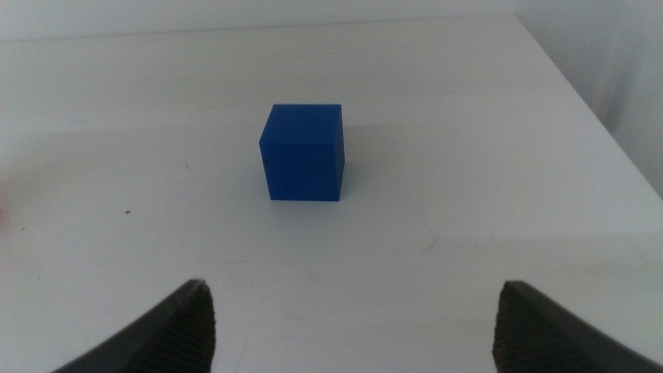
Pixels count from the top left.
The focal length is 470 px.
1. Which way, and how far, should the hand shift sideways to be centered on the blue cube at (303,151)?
1.0 in left.
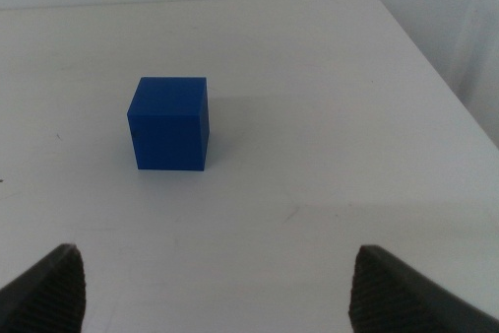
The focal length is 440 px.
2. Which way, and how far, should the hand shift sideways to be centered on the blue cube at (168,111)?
1.0 in left.
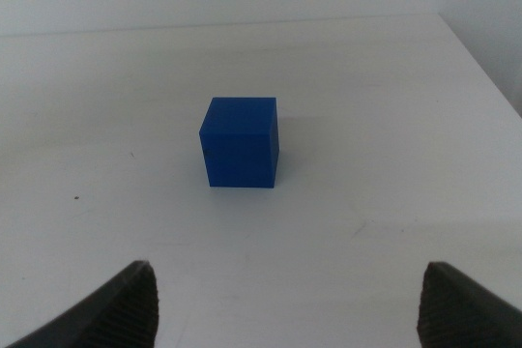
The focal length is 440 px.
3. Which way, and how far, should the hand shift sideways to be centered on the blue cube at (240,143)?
1.0 in left.
